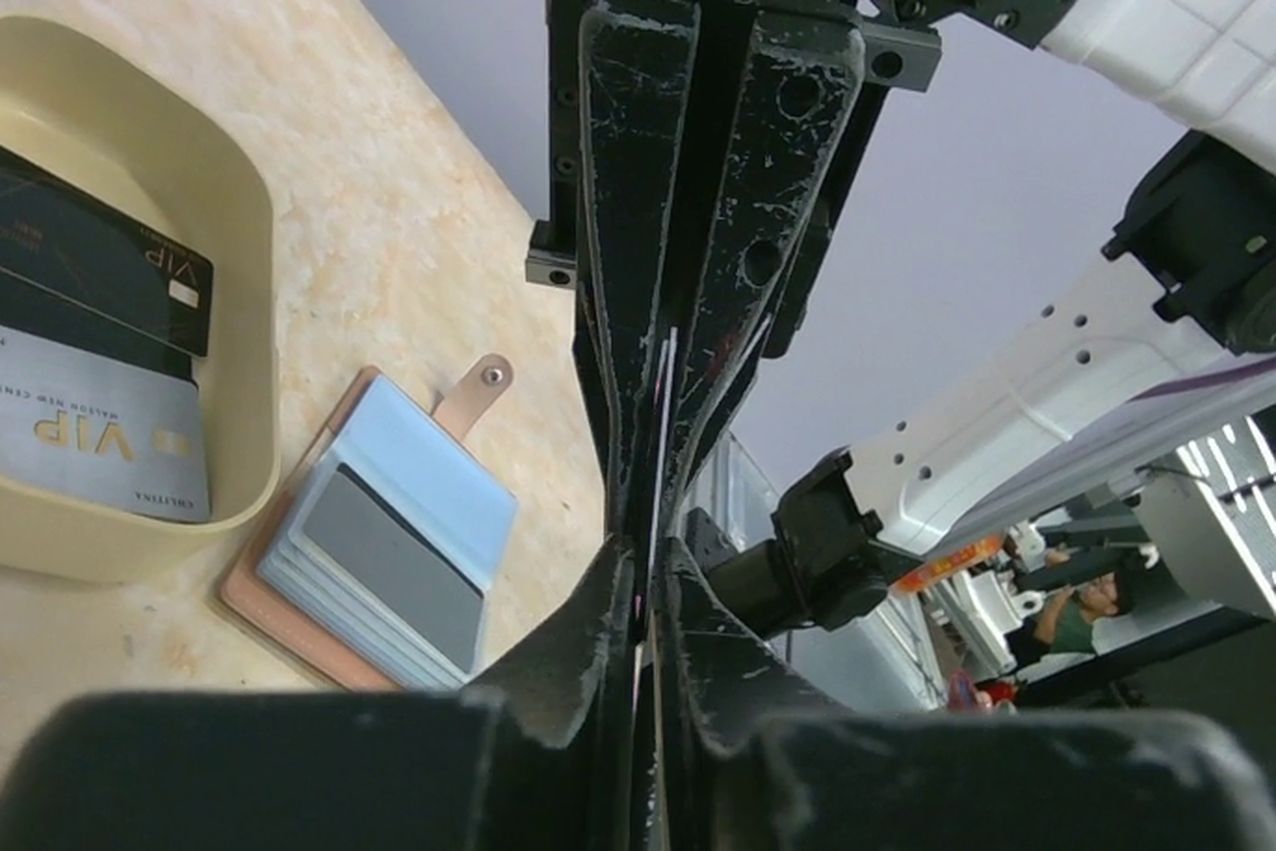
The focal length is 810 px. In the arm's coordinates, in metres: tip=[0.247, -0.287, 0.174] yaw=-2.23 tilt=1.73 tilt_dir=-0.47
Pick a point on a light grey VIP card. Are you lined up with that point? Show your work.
Light grey VIP card: at (75, 422)
Spot straight below the gripper: (214, 819)
Offset right in the picture ≈ -0.088 m
Offset up in the picture ≈ 0.082 m
Picture right, in the arm's axes = (cos(yaw), sin(yaw)) = (cos(-2.23), sin(-2.23)) = (-0.612, -0.790)
Picture up, in the arm's axes = (-sin(yaw), cos(yaw)) = (0.790, -0.612)
Move = offset right × picture right + offset up × picture up = -0.088 × (-0.612, -0.790) + 0.082 × (0.790, -0.612) = (0.119, 0.019) m
New position = tip + move = (0.247, -0.287) + (0.119, 0.019) = (0.366, -0.268) m
Distance to move = √(0.119² + 0.019²) = 0.121 m
Lined up (within 0.02 m)? 0.121 ≥ 0.02, so no
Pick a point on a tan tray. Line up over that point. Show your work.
Tan tray: at (41, 88)
Spot straight below the gripper: (214, 819)
Offset right in the picture ≈ -0.169 m
Offset up in the picture ≈ 0.188 m
Picture right, in the arm's axes = (cos(yaw), sin(yaw)) = (cos(-2.23), sin(-2.23)) = (-0.612, -0.790)
Picture up, in the arm's axes = (-sin(yaw), cos(yaw)) = (0.790, -0.612)
Move = offset right × picture right + offset up × picture up = -0.169 × (-0.612, -0.790) + 0.188 × (0.790, -0.612) = (0.252, 0.018) m
New position = tip + move = (0.247, -0.287) + (0.252, 0.018) = (0.499, -0.269) m
Distance to move = √(0.252² + 0.018²) = 0.253 m
Already lined up (within 0.02 m)? 0.253 ≥ 0.02, so no
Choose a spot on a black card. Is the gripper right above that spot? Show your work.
Black card: at (8, 214)
Spot straight below the gripper: (214, 819)
Offset right in the picture ≈ -0.144 m
Offset up in the picture ≈ 0.139 m
Picture right, in the arm's axes = (cos(yaw), sin(yaw)) = (cos(-2.23), sin(-2.23)) = (-0.612, -0.790)
Picture up, in the arm's axes = (-sin(yaw), cos(yaw)) = (0.790, -0.612)
Move = offset right × picture right + offset up × picture up = -0.144 × (-0.612, -0.790) + 0.139 × (0.790, -0.612) = (0.198, 0.029) m
New position = tip + move = (0.247, -0.287) + (0.198, 0.029) = (0.445, -0.258) m
Distance to move = √(0.198² + 0.029²) = 0.200 m
Lined up (within 0.02 m)? 0.200 ≥ 0.02, so no
